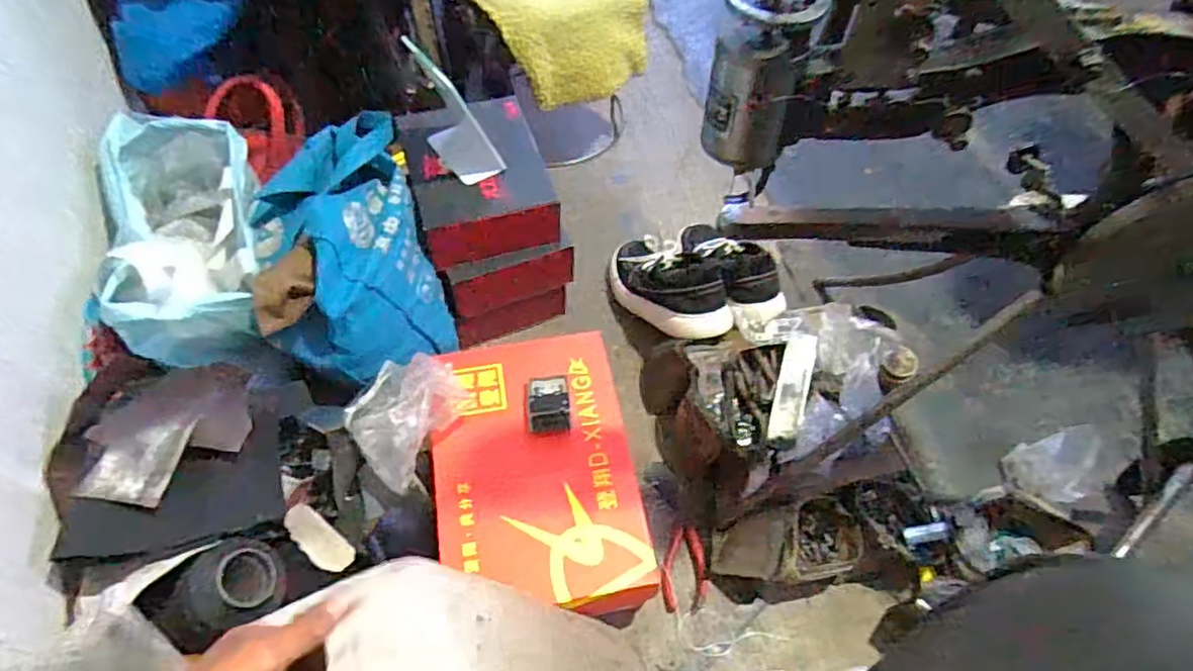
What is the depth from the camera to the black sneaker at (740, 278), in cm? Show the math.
Opposite edges: (687, 226), (762, 331)
Actual size across the line of sight ~ 18.3 cm
Size in pixels = sqrt((762 - 687)**2 + (331 - 226)**2) = 129 px
Focal length ~ 660 px
Depth = focal length * actual size / size in pixels = 660 * 18.3 / 129 = 93.6 cm
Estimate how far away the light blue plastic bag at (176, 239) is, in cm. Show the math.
Opposite edges: (179, 117), (179, 368)
Actual size across the line of sight ~ 28.0 cm
Size in pixels = 368 - 117 = 251 px
Depth = focal length * actual size / size in pixels = 660 * 28.0 / 251 = 73.6 cm
